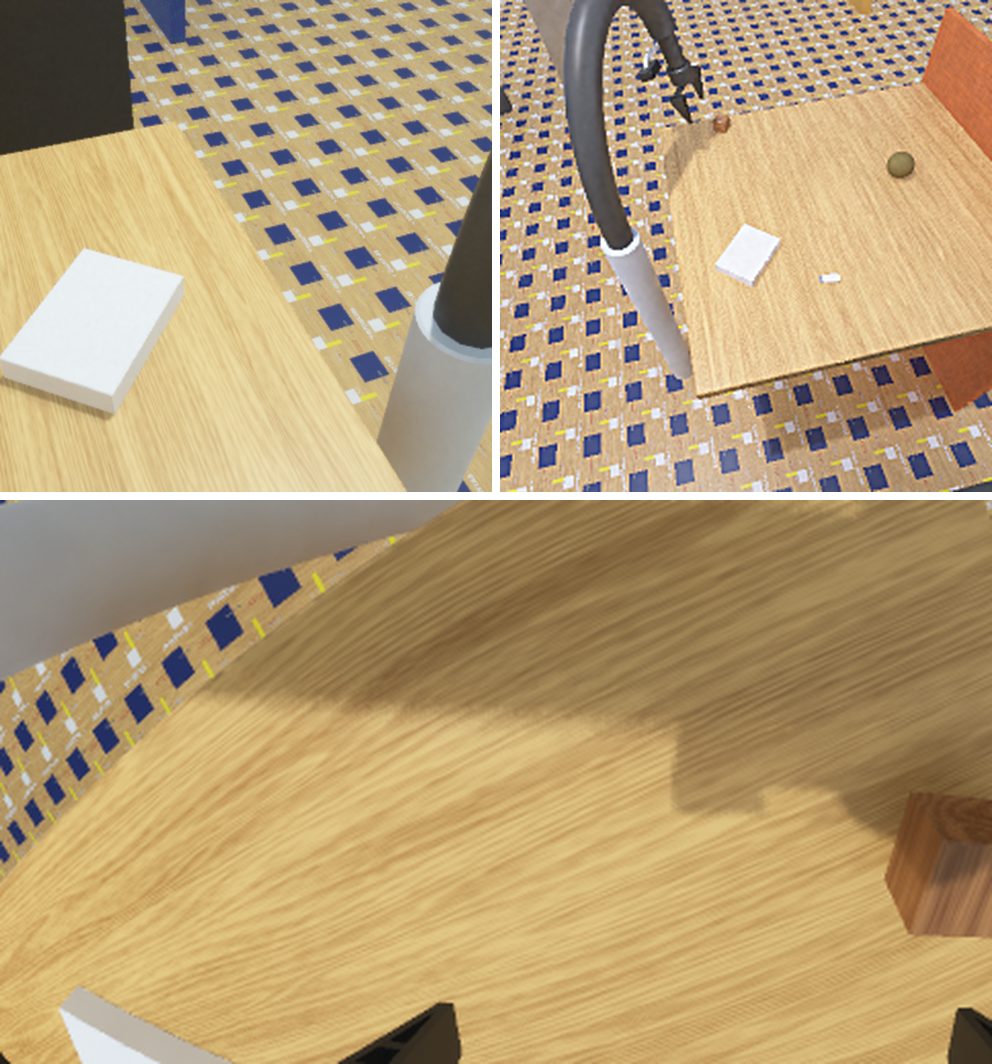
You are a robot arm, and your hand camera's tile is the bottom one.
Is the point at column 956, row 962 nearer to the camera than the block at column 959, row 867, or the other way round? block at column 959, row 867
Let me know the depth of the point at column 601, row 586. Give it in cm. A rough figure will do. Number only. 21
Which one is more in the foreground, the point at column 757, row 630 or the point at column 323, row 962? point at column 757, row 630
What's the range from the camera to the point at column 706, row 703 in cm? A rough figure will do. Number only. 21
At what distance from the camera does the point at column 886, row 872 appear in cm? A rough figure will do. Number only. 22
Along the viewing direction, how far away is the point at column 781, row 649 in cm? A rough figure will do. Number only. 20
